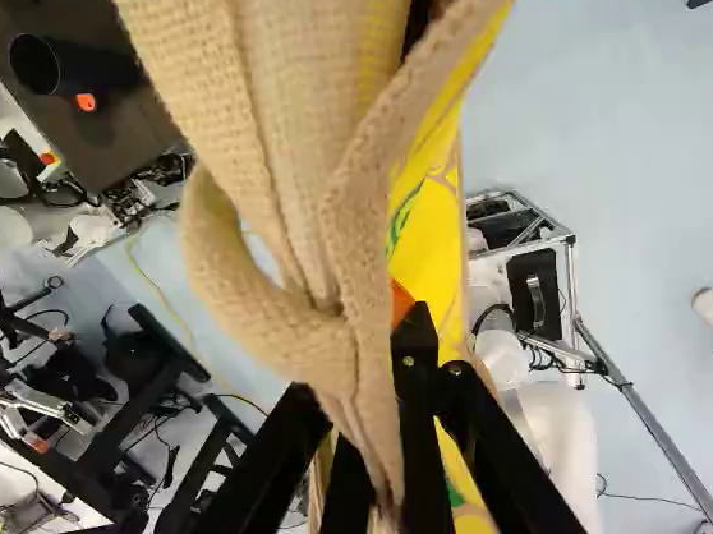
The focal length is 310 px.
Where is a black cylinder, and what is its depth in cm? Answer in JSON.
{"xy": [51, 67], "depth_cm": 46.7}
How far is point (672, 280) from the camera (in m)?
1.366
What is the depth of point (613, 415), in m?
1.688
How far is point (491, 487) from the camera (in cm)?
9.5
